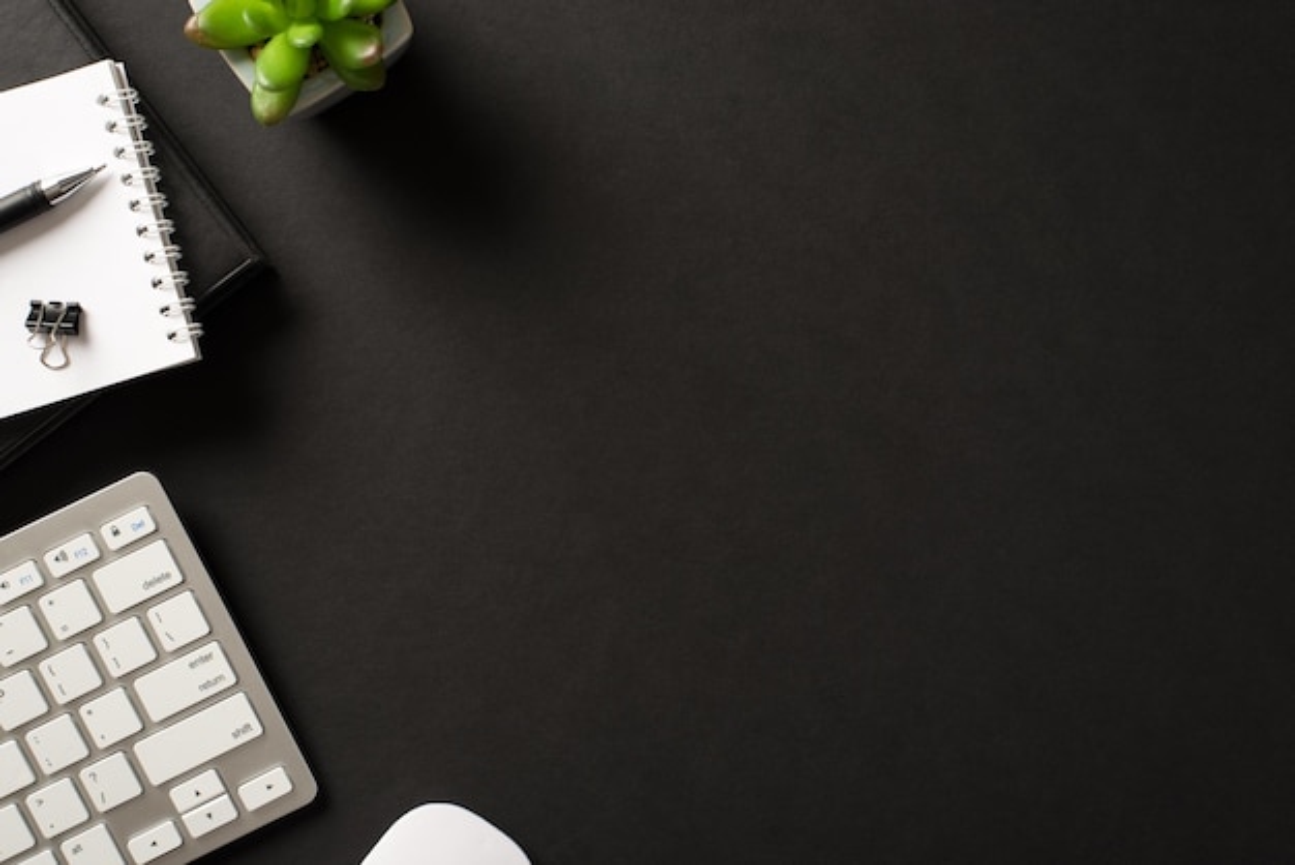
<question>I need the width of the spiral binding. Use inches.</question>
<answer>0.4</answer>
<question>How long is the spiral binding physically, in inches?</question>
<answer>3.3</answer>
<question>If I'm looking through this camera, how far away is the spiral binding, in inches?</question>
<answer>26.9</answer>
